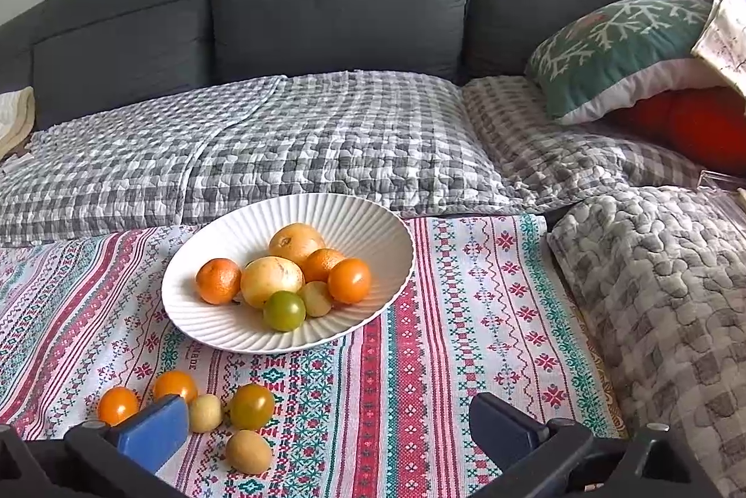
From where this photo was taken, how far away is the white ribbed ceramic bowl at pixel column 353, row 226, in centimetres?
Close to 40.1 cm.
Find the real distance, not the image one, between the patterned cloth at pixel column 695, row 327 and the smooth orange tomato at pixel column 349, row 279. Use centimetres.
Somewhere around 24.9 cm.
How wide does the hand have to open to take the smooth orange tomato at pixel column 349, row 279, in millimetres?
31 mm or so.
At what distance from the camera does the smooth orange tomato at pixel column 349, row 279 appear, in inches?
Maybe 12.2 in.
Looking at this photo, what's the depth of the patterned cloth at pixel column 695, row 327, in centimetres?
Depth: 21.1 cm.
